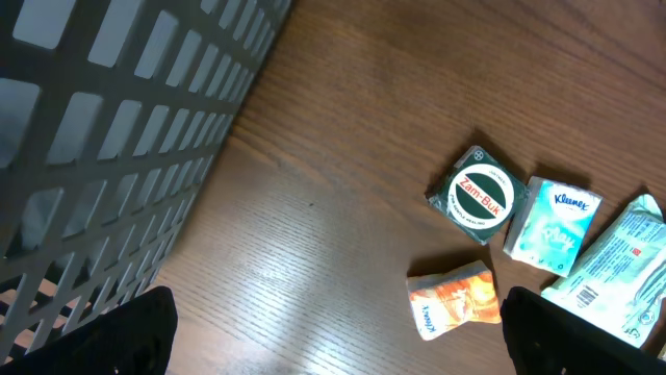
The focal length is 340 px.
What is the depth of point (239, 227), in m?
0.33
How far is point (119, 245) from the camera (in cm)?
19.0
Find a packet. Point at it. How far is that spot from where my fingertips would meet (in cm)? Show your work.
Where the fingertips would meet: pixel (331, 308), depth ≈ 9.5 cm
Packet: pixel (452, 297), depth ≈ 28.9 cm
Forward = object depth − fingertip depth = 28.9 − 9.5 = 19.4 cm
Right of the fingertips ≈ 10.2 cm
Down from the fingertips ≈ 6.0 cm
Distance = √(forward² + right² + down²) = √(19.4² + 10.2² + 6.0²) = 22.7 cm
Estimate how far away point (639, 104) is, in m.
0.30
